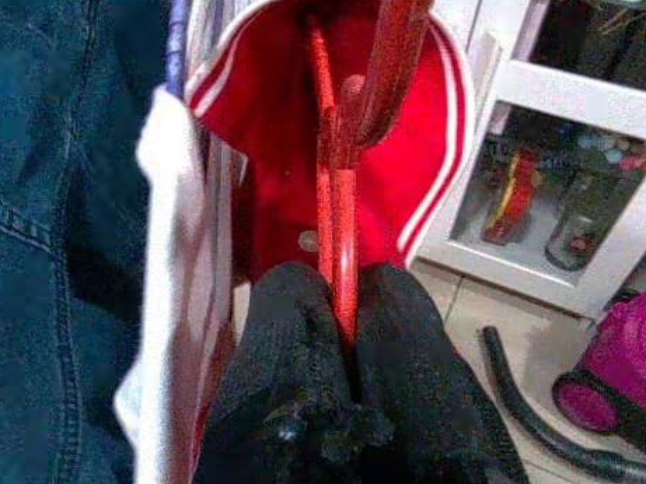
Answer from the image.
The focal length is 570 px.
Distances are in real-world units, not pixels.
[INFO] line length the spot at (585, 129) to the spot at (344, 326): 95.1 cm
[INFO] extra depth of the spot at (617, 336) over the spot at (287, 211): 73.1 cm
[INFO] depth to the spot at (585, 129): 91.4 cm
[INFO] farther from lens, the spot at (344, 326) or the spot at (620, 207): the spot at (620, 207)
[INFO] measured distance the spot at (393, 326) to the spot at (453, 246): 107.7 cm
